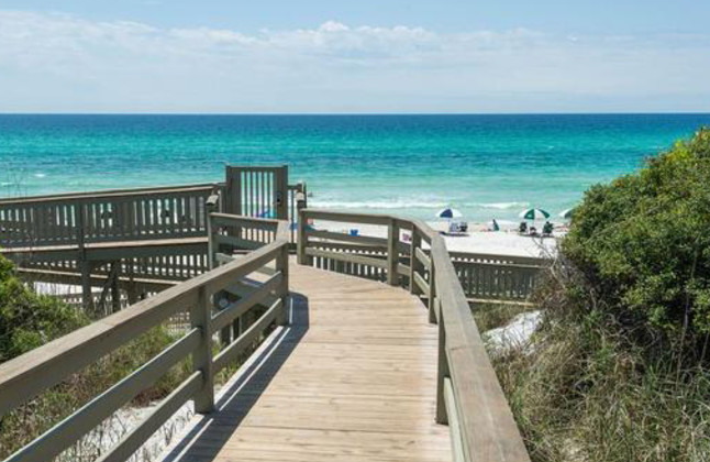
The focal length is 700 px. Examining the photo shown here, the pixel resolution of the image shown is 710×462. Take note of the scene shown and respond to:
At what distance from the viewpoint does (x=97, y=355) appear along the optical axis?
10.4 ft

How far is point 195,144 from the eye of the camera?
249 ft

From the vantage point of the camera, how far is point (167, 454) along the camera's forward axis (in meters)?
4.10

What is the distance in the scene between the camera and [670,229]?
5032 mm

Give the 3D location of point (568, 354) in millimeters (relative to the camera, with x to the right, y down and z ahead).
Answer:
(1670, 967, 5500)

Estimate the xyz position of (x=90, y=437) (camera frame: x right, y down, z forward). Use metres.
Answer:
(-1.92, 1.50, 5.06)

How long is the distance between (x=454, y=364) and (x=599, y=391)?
2407 millimetres

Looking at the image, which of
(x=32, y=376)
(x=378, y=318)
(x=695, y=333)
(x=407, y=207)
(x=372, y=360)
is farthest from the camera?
(x=407, y=207)

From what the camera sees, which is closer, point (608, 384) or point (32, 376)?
point (32, 376)

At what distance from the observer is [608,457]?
3.80 meters

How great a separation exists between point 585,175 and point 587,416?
4954cm

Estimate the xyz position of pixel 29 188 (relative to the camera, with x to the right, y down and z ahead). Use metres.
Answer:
(-20.62, -2.68, 44.01)

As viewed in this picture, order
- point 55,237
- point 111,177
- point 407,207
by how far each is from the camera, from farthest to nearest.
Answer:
point 111,177 → point 407,207 → point 55,237

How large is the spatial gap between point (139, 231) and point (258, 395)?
8159 mm

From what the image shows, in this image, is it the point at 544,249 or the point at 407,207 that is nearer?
the point at 544,249

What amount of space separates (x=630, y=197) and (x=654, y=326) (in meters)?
1.65

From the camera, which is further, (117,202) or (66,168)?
(66,168)

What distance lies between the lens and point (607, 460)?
3.80 metres

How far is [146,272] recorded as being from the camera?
1336 cm

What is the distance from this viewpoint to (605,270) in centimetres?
549

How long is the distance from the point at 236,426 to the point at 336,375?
135 centimetres

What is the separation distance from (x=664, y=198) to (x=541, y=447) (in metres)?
2.50

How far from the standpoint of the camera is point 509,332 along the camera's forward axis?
23.3 ft
